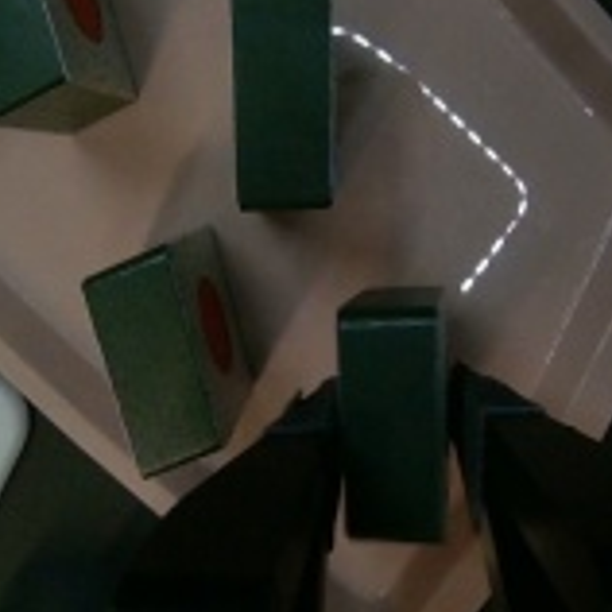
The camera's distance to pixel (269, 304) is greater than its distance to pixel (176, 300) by 3.4 cm.
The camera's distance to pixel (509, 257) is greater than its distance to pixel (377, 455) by 4.3 cm.
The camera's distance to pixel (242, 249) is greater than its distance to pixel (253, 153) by 4.2 cm.
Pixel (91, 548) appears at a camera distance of 18.3 cm.
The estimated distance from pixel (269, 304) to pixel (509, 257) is 6.7 cm.
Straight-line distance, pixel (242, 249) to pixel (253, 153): 4.4 cm.
